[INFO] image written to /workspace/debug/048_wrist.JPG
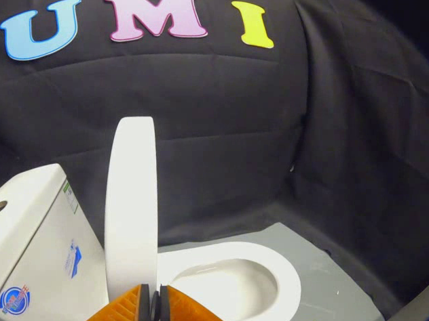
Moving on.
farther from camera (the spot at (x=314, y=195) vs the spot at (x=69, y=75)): spot at (x=314, y=195)
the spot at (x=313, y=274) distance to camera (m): 1.025
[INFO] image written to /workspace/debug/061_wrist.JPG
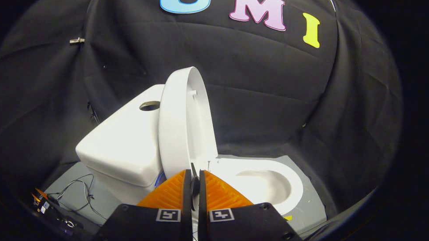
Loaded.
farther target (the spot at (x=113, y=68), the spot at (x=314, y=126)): spot at (x=314, y=126)
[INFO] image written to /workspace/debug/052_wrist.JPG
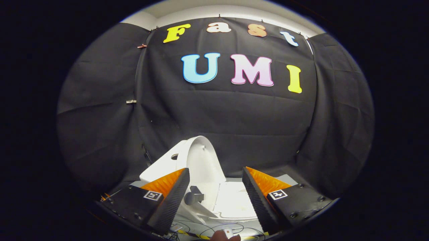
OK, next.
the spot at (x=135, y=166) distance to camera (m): 0.824
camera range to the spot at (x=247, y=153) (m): 1.058
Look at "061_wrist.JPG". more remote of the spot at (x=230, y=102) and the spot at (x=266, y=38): spot at (x=230, y=102)
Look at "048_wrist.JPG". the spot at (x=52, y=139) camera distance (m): 0.699
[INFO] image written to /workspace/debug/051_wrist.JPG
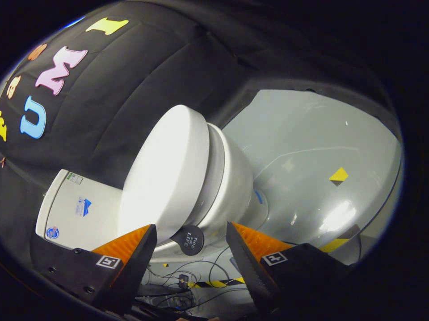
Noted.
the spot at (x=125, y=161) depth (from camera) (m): 0.934
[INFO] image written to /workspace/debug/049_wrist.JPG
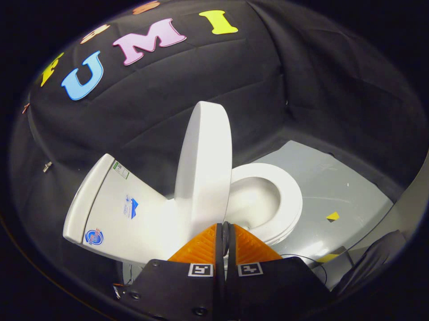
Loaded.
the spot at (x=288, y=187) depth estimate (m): 0.438
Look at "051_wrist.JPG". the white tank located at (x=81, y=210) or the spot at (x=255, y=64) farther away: spot at (x=255, y=64)
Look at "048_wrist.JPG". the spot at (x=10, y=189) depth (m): 0.303
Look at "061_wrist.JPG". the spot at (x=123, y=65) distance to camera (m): 0.714
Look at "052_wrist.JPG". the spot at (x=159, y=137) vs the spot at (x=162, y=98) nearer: spot at (x=162, y=98)
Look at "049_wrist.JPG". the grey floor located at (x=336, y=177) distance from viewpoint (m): 0.798
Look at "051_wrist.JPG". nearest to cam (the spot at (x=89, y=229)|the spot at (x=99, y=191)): spot at (x=89, y=229)
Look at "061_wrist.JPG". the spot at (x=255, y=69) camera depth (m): 0.829
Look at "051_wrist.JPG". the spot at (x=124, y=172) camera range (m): 0.985
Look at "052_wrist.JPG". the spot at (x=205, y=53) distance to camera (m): 0.749
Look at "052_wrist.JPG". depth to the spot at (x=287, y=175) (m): 1.104
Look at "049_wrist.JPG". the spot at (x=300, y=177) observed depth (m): 0.980
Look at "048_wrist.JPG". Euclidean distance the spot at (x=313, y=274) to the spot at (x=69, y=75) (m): 1.636
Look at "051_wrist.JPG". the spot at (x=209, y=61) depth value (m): 0.769
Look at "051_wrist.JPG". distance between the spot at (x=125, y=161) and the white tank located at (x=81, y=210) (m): 0.682
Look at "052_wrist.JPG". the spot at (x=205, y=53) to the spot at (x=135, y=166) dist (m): 1.494
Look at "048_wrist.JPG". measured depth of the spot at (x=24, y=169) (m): 0.681
